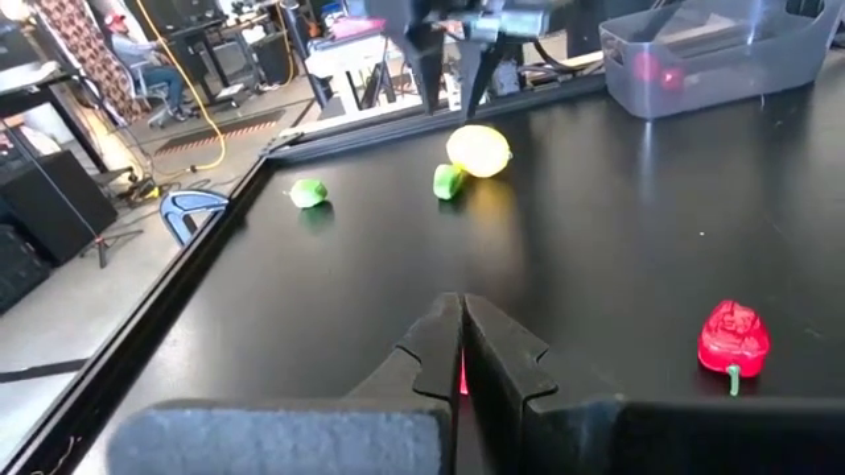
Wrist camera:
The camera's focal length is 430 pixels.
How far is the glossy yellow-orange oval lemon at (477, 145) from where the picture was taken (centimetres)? 42.2
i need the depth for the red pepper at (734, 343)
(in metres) 0.201
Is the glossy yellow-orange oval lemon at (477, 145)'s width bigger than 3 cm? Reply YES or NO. YES
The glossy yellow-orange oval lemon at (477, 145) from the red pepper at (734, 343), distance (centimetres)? 28.0
